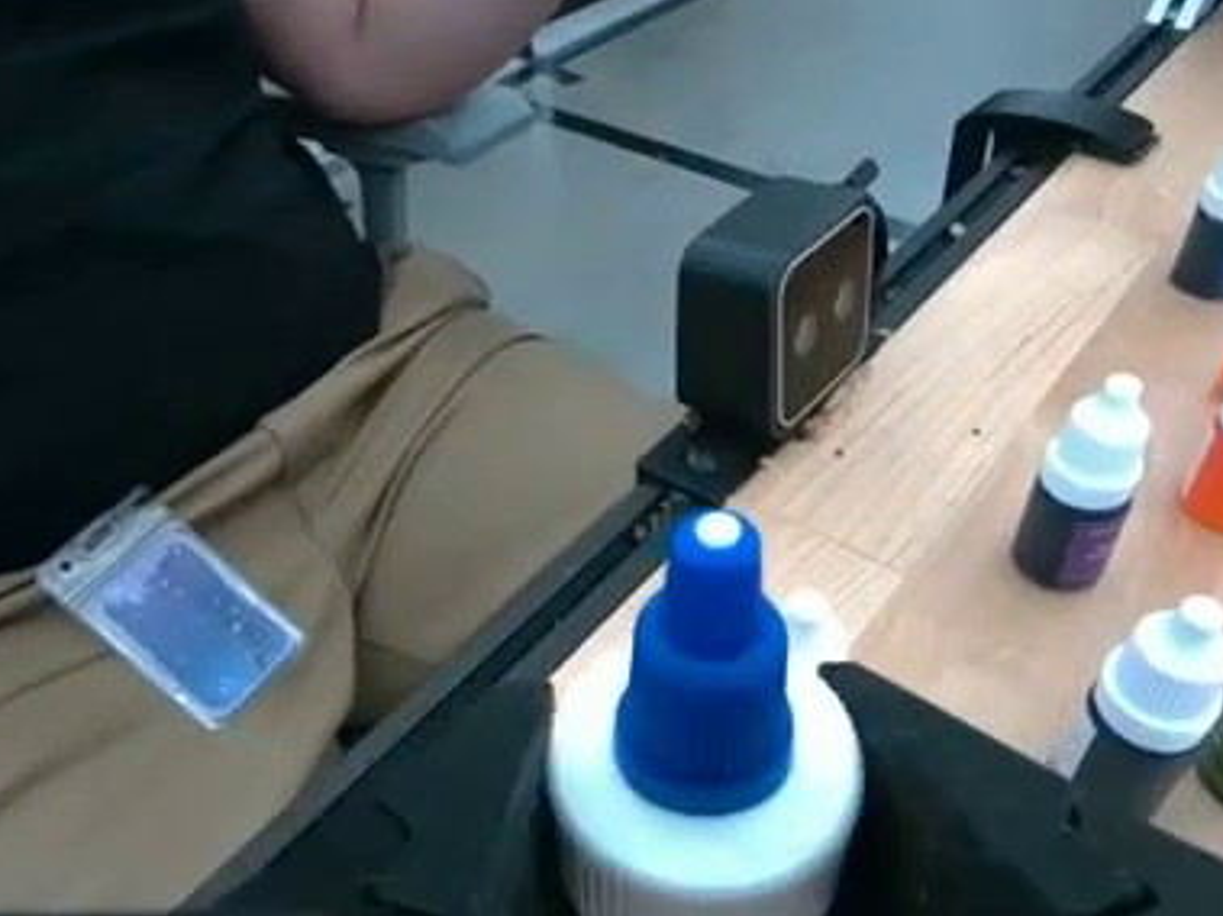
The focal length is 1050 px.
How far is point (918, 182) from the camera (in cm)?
192.9
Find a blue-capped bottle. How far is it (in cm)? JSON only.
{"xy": [705, 746], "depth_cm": 8.2}
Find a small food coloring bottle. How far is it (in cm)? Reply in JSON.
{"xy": [1079, 504], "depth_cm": 20.6}
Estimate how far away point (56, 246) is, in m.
0.47
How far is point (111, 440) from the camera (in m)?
0.50
